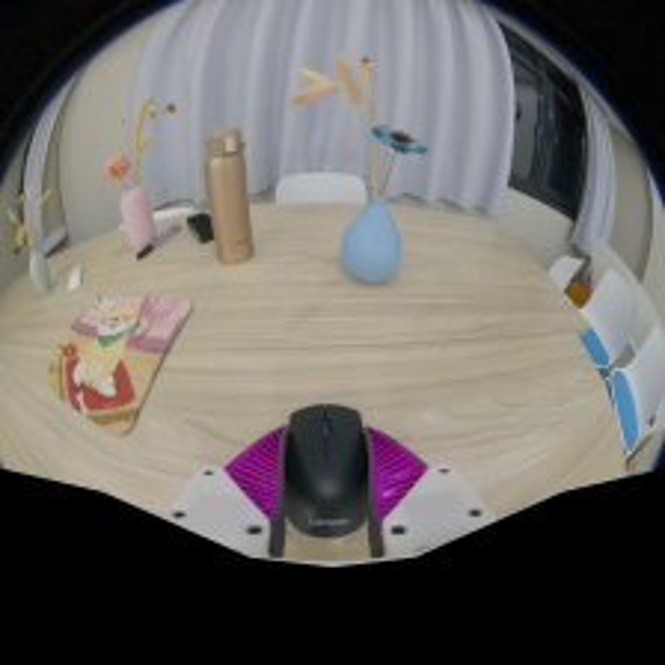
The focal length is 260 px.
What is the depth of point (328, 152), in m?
0.832
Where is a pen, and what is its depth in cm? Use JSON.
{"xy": [158, 241], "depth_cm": 44.1}
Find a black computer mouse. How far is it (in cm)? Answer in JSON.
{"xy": [328, 464], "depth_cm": 10.9}
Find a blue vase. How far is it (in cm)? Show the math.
Pixel: (372, 244)
Edges: (342, 238), (399, 238)
Span in pixels = 399 - 342 = 57 px
Actual span ≈ 7.4 cm
Distance from the camera = focal length * actual span / span in pixels = 260 * 7.4 / 57 = 33.8 cm
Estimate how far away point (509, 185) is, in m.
0.972
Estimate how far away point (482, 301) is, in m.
0.370
